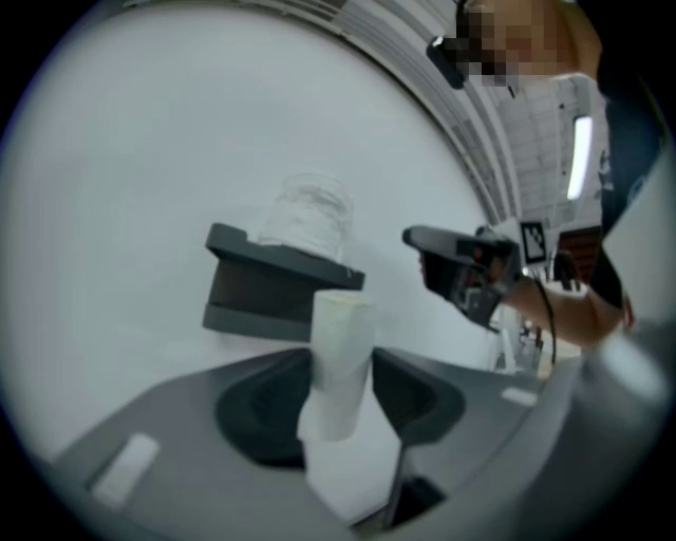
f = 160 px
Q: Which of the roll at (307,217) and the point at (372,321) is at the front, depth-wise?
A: point at (372,321)
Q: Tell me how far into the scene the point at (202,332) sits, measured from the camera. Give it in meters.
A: 0.162
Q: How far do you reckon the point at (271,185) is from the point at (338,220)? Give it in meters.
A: 0.146
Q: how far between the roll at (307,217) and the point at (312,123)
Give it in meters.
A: 0.302
